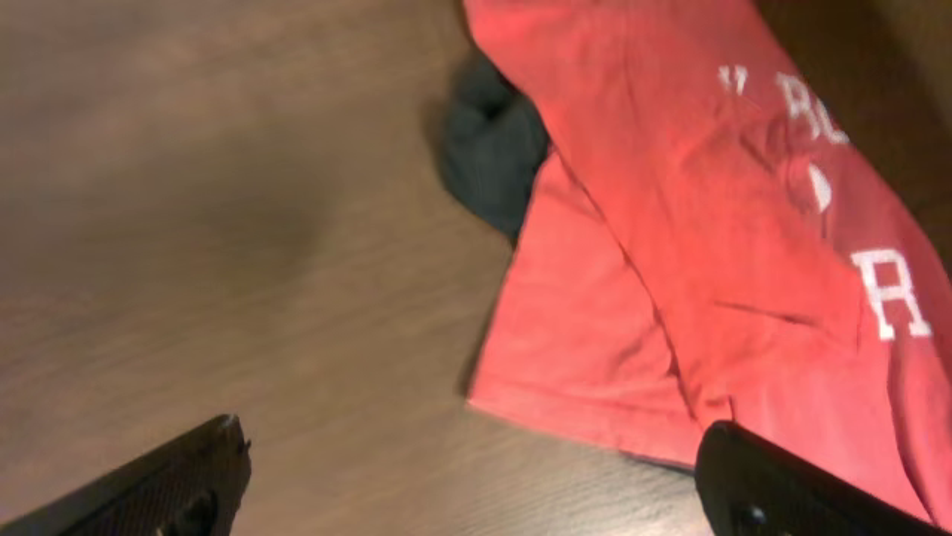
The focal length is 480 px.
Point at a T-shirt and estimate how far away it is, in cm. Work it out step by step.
Location: (729, 291)
Opposite edges: (513, 264), (940, 264)
Size in pixels = 940 - 513 = 427 px
Real size ≈ 24.8 cm
Distance = focal length · real size / size in pixels = 480 · 24.8 / 427 = 27.9 cm
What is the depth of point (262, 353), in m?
0.24
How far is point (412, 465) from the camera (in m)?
0.24
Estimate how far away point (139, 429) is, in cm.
22.9
